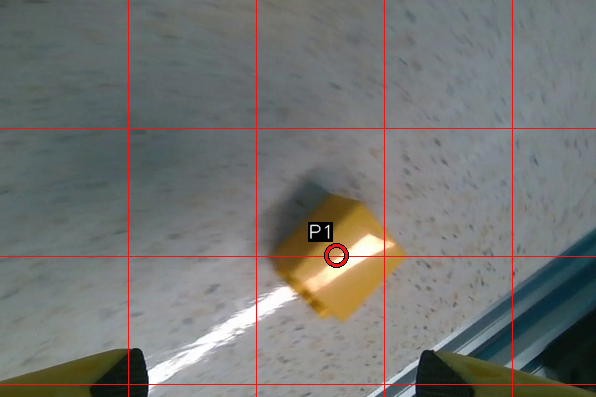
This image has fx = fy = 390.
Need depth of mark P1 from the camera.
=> 5.8in
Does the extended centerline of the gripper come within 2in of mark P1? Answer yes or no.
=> yes
